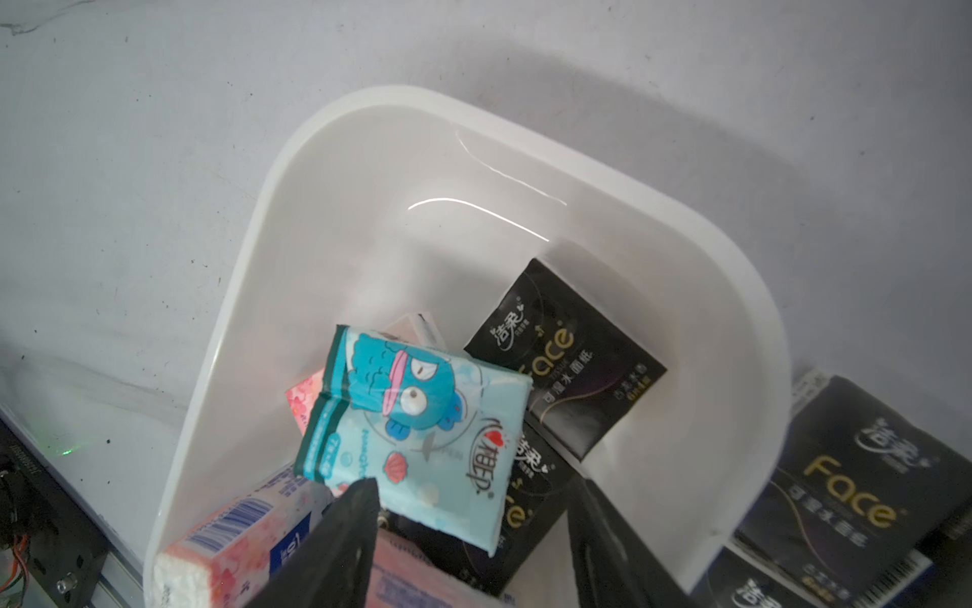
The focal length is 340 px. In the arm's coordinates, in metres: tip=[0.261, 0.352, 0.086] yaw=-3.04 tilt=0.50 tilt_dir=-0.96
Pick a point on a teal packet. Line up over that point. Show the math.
Teal packet: at (416, 420)
Spot straight below the gripper: (482, 486)
Offset right in the image ≈ -0.021 m
Offset up in the image ≈ 0.017 m
Image right, in the arm's axes = (cos(yaw), sin(yaw)) = (cos(-3.04), sin(-3.04)) = (-0.995, -0.101)
Image up, in the arm's axes = (-sin(yaw), cos(yaw)) = (0.101, -0.995)
Move = offset right × image right + offset up × image up = -0.021 × (-0.995, -0.101) + 0.017 × (0.101, -0.995) = (0.023, -0.015) m
Goal = tip + move = (0.261, 0.352) + (0.023, -0.015) = (0.284, 0.337) m
Length of the move = √(0.023² + (-0.015)²) = 0.027 m
Lined up to begin with (within 0.02 m)? 0.027 ≥ 0.02, so no
